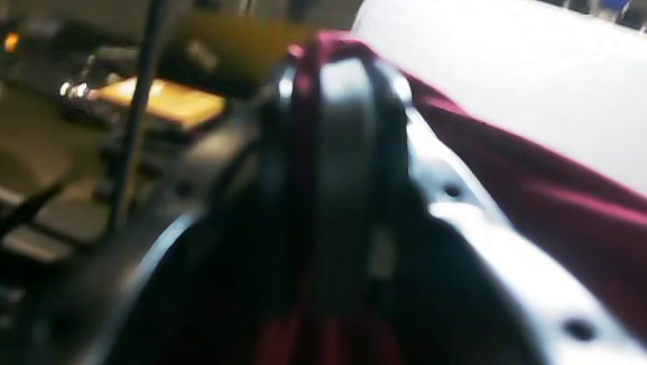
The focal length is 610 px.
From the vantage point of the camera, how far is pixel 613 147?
606 mm

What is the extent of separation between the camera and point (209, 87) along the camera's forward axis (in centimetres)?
118.3

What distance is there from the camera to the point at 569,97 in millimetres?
601

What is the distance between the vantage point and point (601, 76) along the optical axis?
59.1 centimetres

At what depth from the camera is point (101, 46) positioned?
1.361 m

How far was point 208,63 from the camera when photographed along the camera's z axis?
117.3cm

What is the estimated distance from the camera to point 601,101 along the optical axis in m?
0.596

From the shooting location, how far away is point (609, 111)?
0.598 metres

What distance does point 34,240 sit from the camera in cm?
148.0
